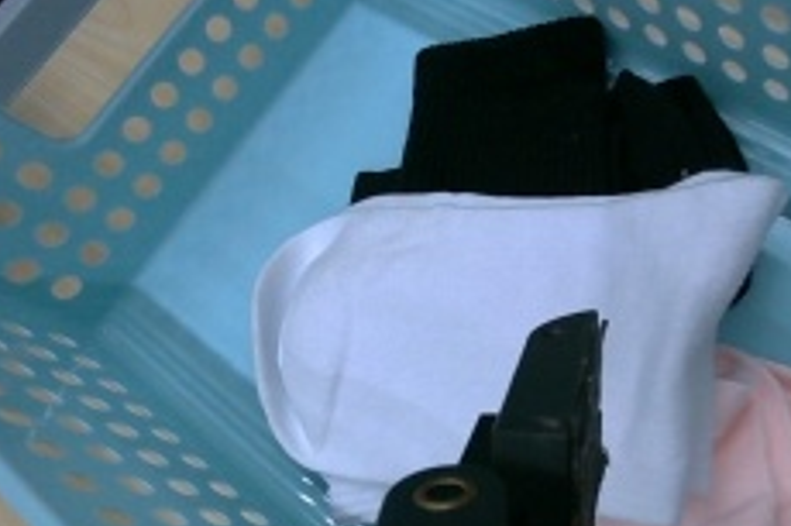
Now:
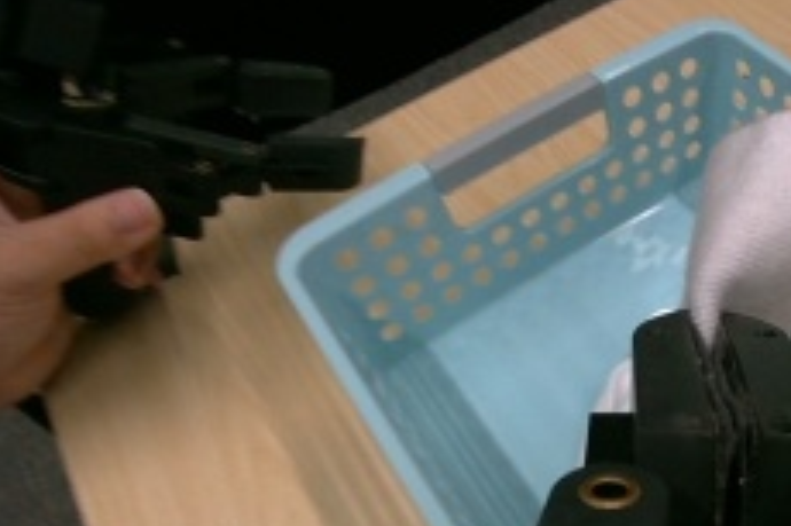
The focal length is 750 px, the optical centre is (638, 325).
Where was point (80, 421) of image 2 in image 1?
out of view
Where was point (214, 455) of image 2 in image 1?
out of view
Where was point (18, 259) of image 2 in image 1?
out of view
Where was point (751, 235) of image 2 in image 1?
out of view
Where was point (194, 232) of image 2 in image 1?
out of view
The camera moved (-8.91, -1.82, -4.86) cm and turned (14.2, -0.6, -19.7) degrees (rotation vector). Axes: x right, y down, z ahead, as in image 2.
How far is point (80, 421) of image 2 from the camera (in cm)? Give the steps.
Match in image 1: out of view, so can't triangulate
Estimated depth: about 32.8 cm
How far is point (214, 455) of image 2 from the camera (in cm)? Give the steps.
Match in image 1: out of view, so can't triangulate
Estimated depth: about 31.4 cm
